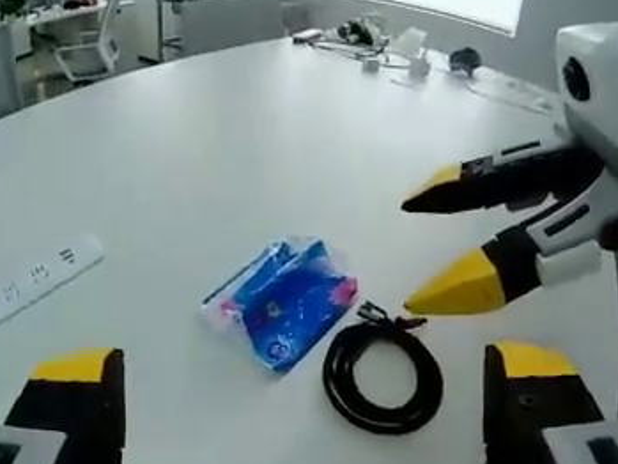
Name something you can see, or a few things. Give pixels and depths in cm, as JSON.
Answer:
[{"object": "blue packet", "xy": [284, 301], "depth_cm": 35.1}, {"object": "white power strip", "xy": [9, 301], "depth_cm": 30.2}, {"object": "white table", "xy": [259, 174], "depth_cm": 54.1}]

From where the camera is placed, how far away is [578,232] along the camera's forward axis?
0.463ft

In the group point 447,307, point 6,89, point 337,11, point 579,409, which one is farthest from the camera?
point 337,11

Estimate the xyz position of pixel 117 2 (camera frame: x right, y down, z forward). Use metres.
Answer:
(-1.404, -1.622, 2.071)

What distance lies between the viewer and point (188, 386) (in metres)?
0.283

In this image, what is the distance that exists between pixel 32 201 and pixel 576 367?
0.721m

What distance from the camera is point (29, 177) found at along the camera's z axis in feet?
1.546

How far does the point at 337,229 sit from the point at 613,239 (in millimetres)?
345

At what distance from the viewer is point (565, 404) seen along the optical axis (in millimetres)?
70

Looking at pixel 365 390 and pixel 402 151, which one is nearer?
pixel 365 390

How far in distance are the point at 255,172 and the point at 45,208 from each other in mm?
318

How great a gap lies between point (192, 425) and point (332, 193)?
0.359m

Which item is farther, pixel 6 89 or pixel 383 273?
pixel 6 89

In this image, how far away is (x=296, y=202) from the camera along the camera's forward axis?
1.637ft

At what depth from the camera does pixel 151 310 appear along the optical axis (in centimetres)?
33.6

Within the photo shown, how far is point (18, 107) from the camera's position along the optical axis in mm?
1026

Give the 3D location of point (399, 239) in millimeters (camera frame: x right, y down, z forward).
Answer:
(112, 11, 457)

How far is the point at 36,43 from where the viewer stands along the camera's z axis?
3807mm
